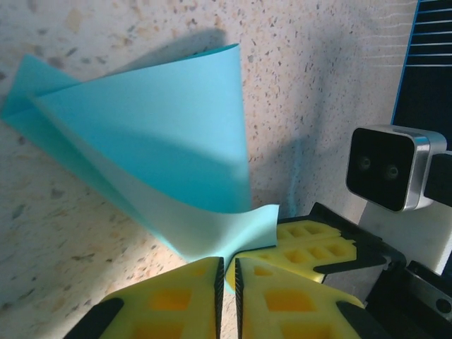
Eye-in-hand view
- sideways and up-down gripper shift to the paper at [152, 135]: 2.4 centimetres to the left, 4.3 centimetres up
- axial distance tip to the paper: 1.4 centimetres
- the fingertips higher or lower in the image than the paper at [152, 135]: lower
